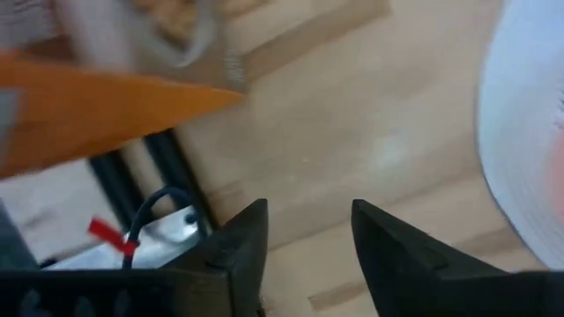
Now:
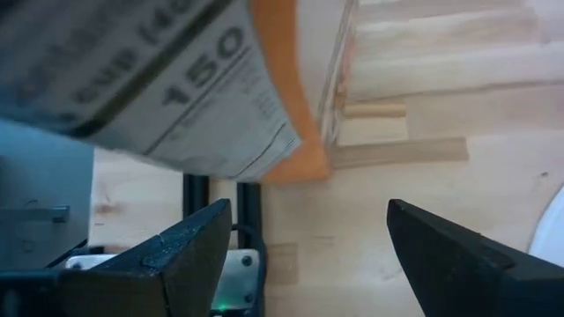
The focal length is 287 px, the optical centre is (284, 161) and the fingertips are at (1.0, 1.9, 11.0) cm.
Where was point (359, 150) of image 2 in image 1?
[267, 48]
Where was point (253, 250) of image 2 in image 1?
[190, 206]
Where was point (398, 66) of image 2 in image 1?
out of view
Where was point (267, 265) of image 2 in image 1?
[217, 212]
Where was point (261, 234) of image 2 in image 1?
[197, 187]
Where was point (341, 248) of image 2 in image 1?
[284, 168]
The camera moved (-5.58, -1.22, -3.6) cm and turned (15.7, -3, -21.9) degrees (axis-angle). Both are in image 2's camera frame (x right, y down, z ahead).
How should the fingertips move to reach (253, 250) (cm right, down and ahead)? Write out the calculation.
In image 1: (190, 206)
Lens distortion: small
Without the rotation = (190, 206) rotated by (-15.7, 3, 21.9) degrees = (175, 250)
Parallax in x = 175 - 253 = -78 px
Pixels from centre = 175 - 284 = -109 px
Depth = (focal length * move right - pixels from centre * move ahead) / parallax = (287 * (-5.58) - (-109) * (-3.6)) / (-78) = (-1601.46 - 392.4) / (-78) = -1993.86 / (-78) = 25.6 cm
Right of the camera = (x - centre x) * depth / focal length = (253 - 284) * 25.6 / 287 = -2.8 cm
Down from the camera = (y - centre y) * depth / focal length = (250 - 161) * 25.6 / 287 = 7.9 cm
From the fingertips = (right, down, depth) - fingertips = (-2.8, 7.9, 25.6) - (1.0, 1.9, 11.0) = (-3.8, 6.0, 14.6) cm
Between the fingers? no
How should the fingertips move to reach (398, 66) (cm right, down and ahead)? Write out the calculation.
In image 1: out of view, so can't triangulate
Depth by eye: about 29.6 cm
Right of the camera: about 11.9 cm
Down from the camera: about -9.9 cm
From the fingertips = (right, down, depth) - fingertips = (11.9, -9.9, 29.6) - (1.0, 1.9, 11.0) = (10.9, -11.8, 18.6) cm
Between the fingers? no
